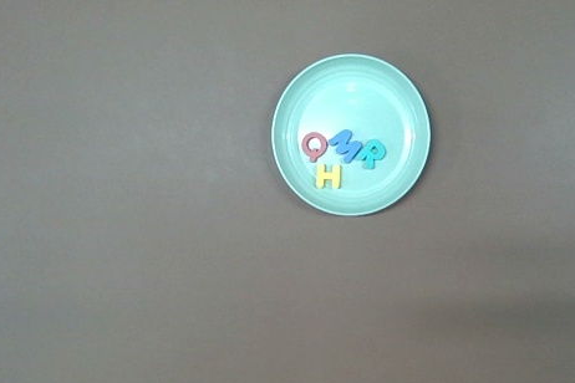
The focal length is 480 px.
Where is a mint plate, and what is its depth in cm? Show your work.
Pixel: (359, 86)
Edge pixels: (271, 135), (431, 135)
Size in pixels = 431 - 271 = 160 px
True size ≈ 20.1 cm
Distance from the camera = focal length × true size / size in pixels = 480 × 20.1 / 160 = 60.3 cm
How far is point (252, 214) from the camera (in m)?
0.653
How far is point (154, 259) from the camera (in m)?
0.669
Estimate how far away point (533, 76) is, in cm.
60.9
